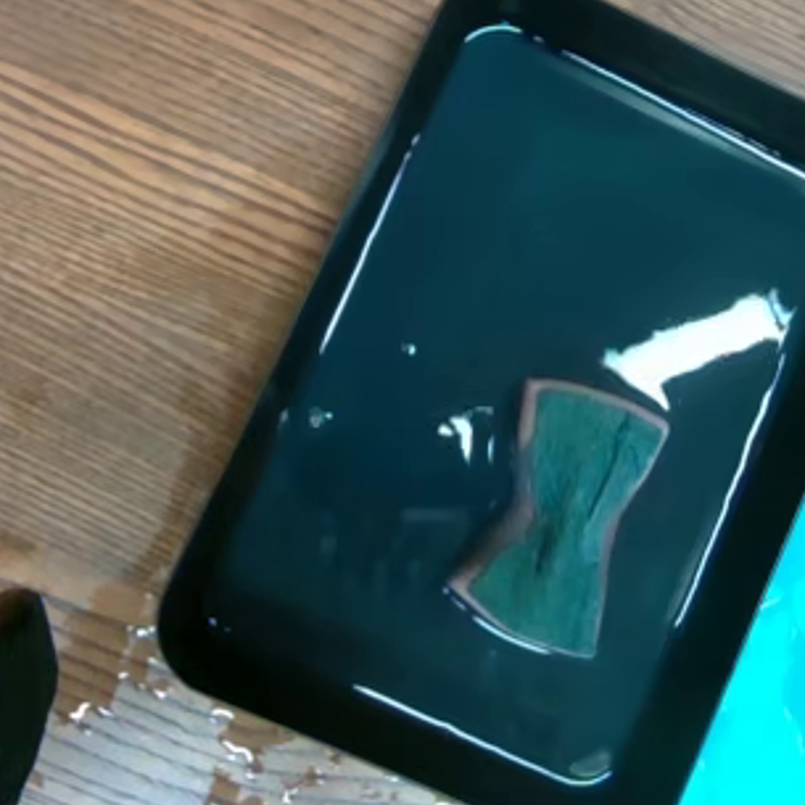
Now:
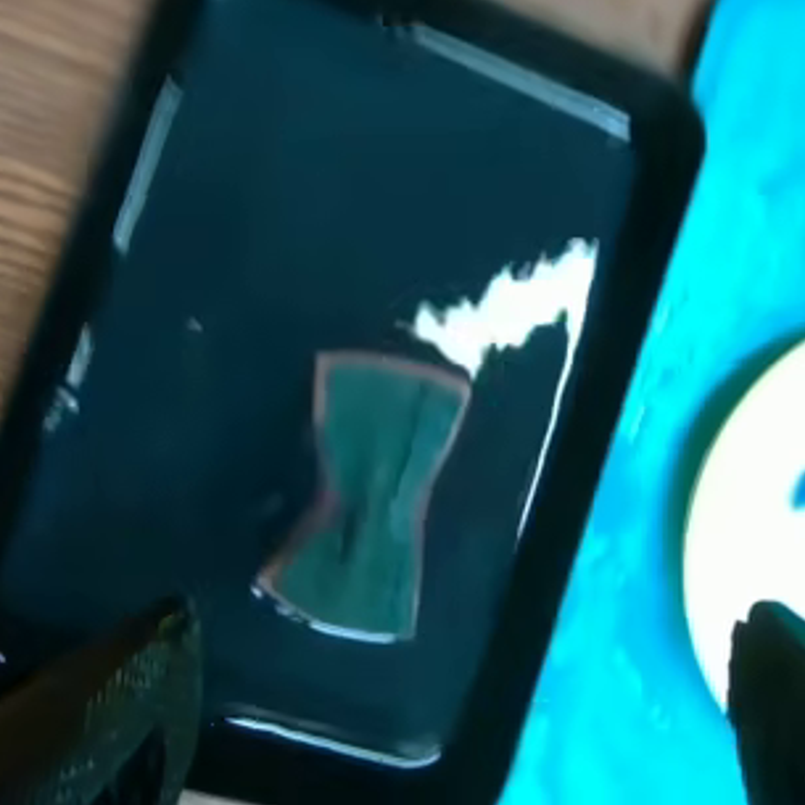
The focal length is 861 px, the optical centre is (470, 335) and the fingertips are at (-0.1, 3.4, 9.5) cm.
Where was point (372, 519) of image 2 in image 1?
[568, 538]
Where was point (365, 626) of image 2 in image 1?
[551, 641]
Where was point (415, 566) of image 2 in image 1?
[600, 587]
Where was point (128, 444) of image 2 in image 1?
[346, 444]
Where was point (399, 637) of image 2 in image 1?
[581, 655]
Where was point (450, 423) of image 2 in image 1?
[647, 456]
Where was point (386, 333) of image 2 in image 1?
[592, 367]
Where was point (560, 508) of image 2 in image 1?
[748, 551]
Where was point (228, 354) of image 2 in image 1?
[441, 372]
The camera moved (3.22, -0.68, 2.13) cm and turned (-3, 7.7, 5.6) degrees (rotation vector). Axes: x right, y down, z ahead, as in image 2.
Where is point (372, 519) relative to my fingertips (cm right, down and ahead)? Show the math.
In image 1: (568, 538)
Lens distortion: small
With the camera's turn undone = (568, 538) rotated by (3, -7.7, -5.6) degrees = (468, 485)
Parallax in x = 468 - 372 = 96 px
Pixels from centre = 468 - 470 = -2 px
Depth = (focal length * move right - pixels from centre * move ahead) / parallax = (861 * 3.22 - (-2) * 2.13) / 96 = (2772.42 - (-4.26)) / 96 = 2776.68 / 96 = 28.9 cm
Right of the camera = (x - centre x) * depth / focal length = (372 - 470) * 28.9 / 861 = -3.3 cm
Down from the camera = (y - centre y) * depth / focal length = (519 - 335) * 28.9 / 861 = 6.2 cm
From the fingertips = (right, down, depth) - fingertips = (-3.3, 6.2, 28.9) - (-0.1, 3.4, 9.5) = (-3.2, 2.8, 19.4) cm
Between the fingers? no
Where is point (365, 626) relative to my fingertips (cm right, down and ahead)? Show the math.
In image 1: (551, 641)
Lens distortion: small
With the camera's turn undone = (551, 641) rotated by (3, -7.7, -5.6) degrees = (461, 586)
Parallax in x = 461 - 365 = 96 px
Pixels from centre = 461 - 470 = -9 px
Depth = (focal length * move right - pixels from centre * move ahead) / parallax = (861 * 3.22 - (-9) * 2.13) / 96 = (2772.42 - (-19.17)) / 96 = 2791.59 / 96 = 29.1 cm
Right of the camera = (x - centre x) * depth / focal length = (365 - 470) * 29.1 / 861 = -3.5 cm
Down from the camera = (y - centre y) * depth / focal length = (626 - 335) * 29.1 / 861 = 9.8 cm
From the fingertips = (right, down, depth) - fingertips = (-3.5, 9.8, 29.1) - (-0.1, 3.4, 9.5) = (-3.4, 6.4, 19.6) cm
Between the fingers? no
